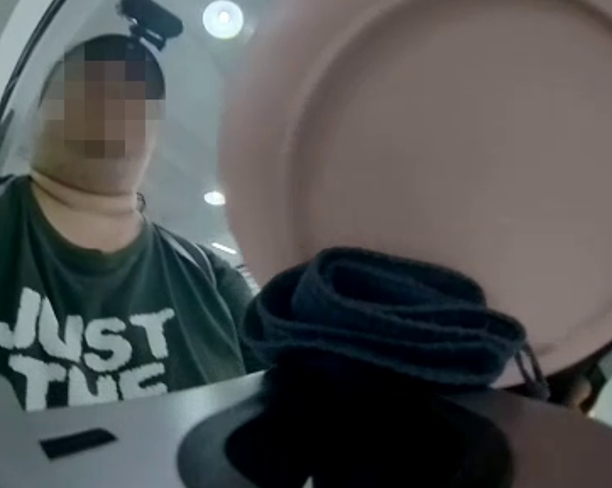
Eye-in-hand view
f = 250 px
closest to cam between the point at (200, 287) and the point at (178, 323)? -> The point at (178, 323), I think.
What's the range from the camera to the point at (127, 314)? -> About 23.5 centimetres.
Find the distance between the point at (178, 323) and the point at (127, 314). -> Around 5.5 centimetres, point to point.
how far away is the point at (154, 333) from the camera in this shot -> Its depth is about 24.4 centimetres.
